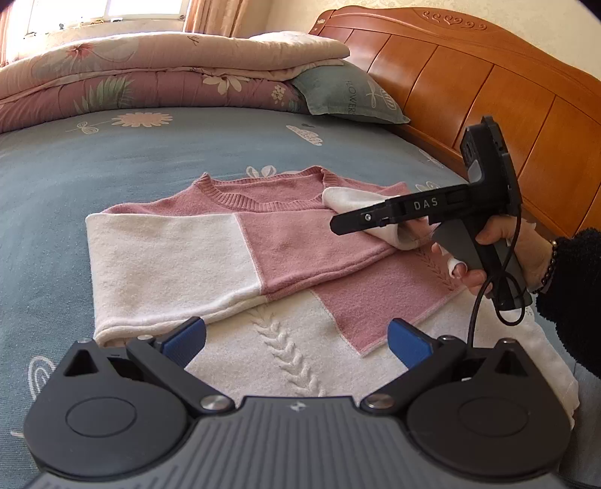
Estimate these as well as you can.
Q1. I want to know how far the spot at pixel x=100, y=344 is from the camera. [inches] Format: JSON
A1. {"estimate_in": 5}

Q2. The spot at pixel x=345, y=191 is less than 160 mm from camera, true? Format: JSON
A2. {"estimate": false}

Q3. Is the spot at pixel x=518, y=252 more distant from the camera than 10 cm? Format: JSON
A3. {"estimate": true}

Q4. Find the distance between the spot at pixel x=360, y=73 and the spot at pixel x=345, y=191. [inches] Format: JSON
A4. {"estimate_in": 31}

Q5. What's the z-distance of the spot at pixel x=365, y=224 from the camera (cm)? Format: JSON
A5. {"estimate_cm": 23}

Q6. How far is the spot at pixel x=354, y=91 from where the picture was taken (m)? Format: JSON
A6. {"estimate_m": 0.79}

